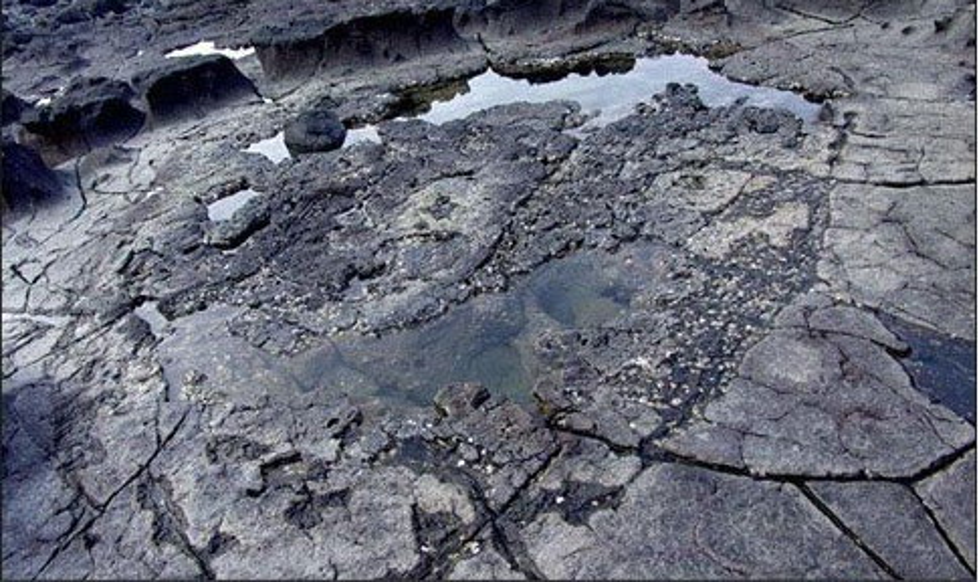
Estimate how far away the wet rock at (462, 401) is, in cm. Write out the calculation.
Edge pixels: (435, 406), (487, 388)
Physical size ≈ 22.8 cm
Size in pixels = √((487 − 435)² + (406 − 388)²) = 55 px
Focal length ≈ 750 px
Depth = focal length × physical size ÷ size in pixels = 750 × 22.8 ÷ 55 = 310.9 cm
